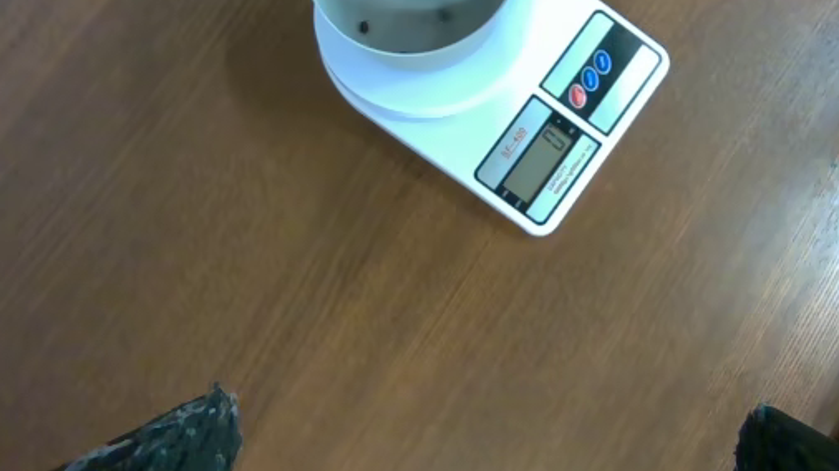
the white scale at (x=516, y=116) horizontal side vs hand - right
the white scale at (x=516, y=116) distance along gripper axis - 276 millimeters
